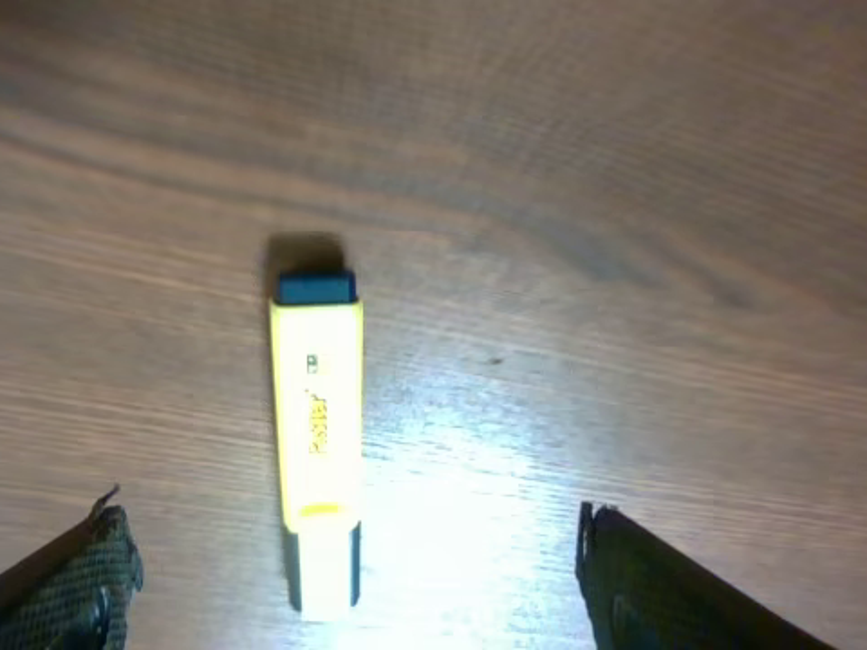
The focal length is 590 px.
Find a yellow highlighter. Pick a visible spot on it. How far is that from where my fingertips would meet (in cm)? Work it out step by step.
Where the fingertips would meet: pixel (360, 538), depth ≈ 9.5 cm
Yellow highlighter: pixel (316, 307), depth ≈ 15.9 cm
Forward = object depth - fingertip depth = 15.9 - 9.5 = 6.4 cm
Right of the fingertips ≈ -1.2 cm
Down from the fingertips ≈ -3.9 cm
Straight-line distance = √(forward² + right² + down²) = √(6.4² + (-1.2)² + (-3.9)²) = 7.6 cm
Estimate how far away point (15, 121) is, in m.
0.148
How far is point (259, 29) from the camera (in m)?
0.149
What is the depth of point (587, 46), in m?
0.161
